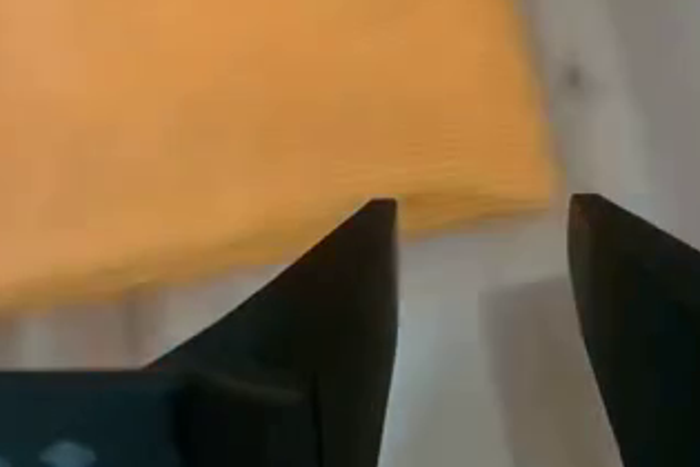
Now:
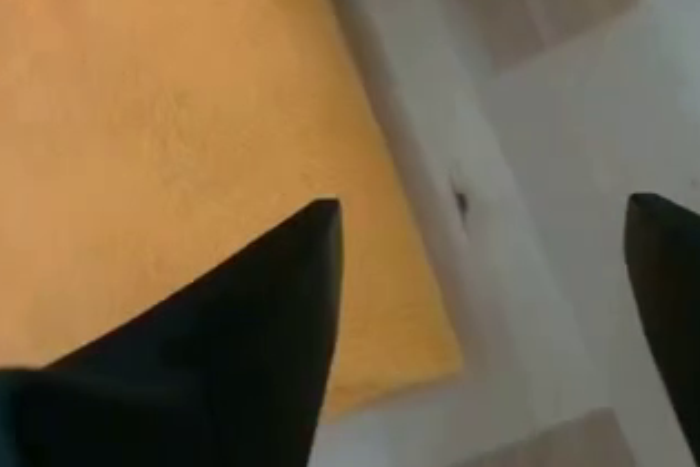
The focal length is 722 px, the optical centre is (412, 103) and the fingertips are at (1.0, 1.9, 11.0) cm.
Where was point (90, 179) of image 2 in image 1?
out of view
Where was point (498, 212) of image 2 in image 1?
[603, 91]
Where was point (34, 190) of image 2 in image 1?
out of view
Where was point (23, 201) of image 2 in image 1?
[177, 3]
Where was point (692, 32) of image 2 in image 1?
out of view
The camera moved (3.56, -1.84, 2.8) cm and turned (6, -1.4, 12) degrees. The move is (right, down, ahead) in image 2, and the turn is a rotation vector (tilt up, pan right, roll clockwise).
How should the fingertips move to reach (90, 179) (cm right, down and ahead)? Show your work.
Match in image 1: out of view, so can't triangulate
Estimated depth ~ 18.8 cm
Right of the camera = (x - centre x) * depth / focal length = (90 - 412) * 18.8 / 722 = -8.4 cm
Down from the camera = (y - centre y) * depth / focal length = (179 - 103) * 18.8 / 722 = 2.0 cm
From the fingertips = (right, down, depth) - fingertips = (-8.4, 2.0, 18.8) - (1.0, 1.9, 11.0) = (-9.4, 0.1, 7.8) cm
If I closed now, would that point be between the fingertips? no
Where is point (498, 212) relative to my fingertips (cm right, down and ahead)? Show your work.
Match in image 1: (603, 91)
Lens distortion: small
With the camera's turn undone = (603, 91) rotated by (-6, 1.4, -12) degrees = (623, 125)
Disparity in x = 623 - 498 = 125 px
Pixels from centre = 623 - 412 = 211 px
Depth = (focal length * move right - pixels from centre * move ahead) / disparity = (722 * 3.56 - 211 * 2.8) / 125 = (2570.32 - 590.8) / 125 = 1979.52 / 125 = 15.8 cm
Right of the camera = (x - centre x) * depth / focal length = (498 - 412) * 15.8 / 722 = 1.9 cm
Down from the camera = (y - centre y) * depth / focal length = (212 - 103) * 15.8 / 722 = 2.4 cm
From the fingertips = (right, down, depth) - fingertips = (1.9, 2.4, 15.8) - (1.0, 1.9, 11.0) = (0.9, 0.5, 4.8) cm
If I closed now, would that point be between the fingertips? no
